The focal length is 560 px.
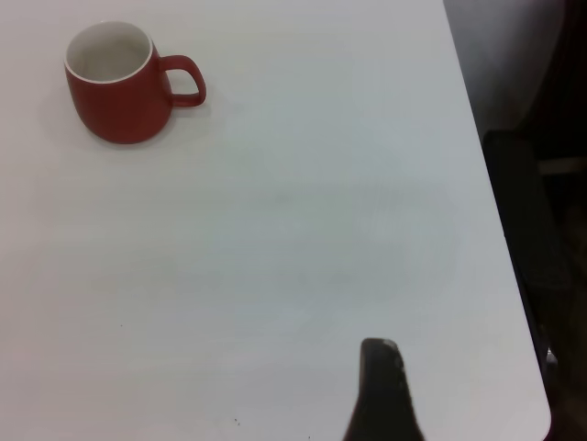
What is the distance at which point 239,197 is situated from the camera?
537mm

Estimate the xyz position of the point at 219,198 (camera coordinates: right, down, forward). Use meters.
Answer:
(-0.066, -0.025, 0.535)

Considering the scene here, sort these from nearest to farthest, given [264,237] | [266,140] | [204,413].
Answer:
[204,413] < [264,237] < [266,140]

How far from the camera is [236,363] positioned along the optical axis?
46.0cm

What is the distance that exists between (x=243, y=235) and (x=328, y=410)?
17.2cm

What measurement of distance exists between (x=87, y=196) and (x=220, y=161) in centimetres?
13.0

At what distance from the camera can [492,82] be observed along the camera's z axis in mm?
1122

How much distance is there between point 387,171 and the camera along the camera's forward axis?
1.828 ft

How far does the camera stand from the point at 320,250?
51.2 cm

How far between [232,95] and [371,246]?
0.740ft

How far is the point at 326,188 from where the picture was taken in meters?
0.55

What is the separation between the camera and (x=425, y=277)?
19.81 inches

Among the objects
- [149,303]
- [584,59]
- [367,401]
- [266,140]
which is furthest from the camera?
[584,59]

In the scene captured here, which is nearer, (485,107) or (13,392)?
(13,392)

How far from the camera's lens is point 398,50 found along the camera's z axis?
638mm

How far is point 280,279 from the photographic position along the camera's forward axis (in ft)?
1.63

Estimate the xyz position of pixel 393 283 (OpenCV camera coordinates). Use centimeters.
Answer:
(9.3, 5.2, 49.9)

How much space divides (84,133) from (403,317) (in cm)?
35.9

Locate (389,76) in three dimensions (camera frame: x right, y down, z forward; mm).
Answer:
(111, -164, 618)

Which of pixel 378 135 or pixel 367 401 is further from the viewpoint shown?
pixel 378 135

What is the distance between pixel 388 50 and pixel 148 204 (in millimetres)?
323

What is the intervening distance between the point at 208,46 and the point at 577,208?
597mm

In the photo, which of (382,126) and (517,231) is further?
(517,231)
